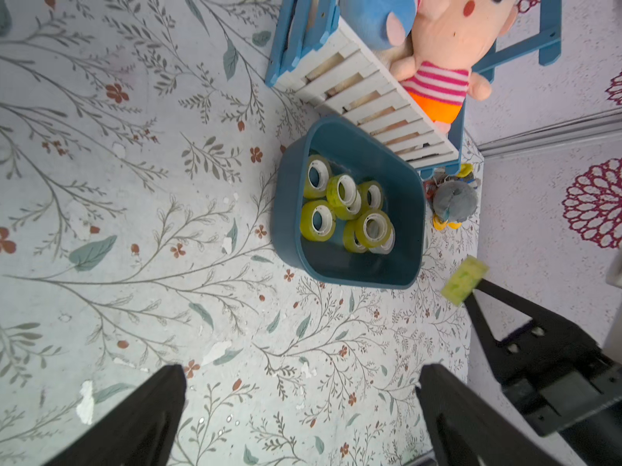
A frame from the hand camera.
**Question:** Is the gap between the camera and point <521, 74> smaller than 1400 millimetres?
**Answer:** yes

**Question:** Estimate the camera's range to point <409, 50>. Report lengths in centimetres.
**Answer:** 36.2 centimetres

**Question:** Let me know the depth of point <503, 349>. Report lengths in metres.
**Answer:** 0.215 metres

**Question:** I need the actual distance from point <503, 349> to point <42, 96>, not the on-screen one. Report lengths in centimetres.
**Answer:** 39.0 centimetres

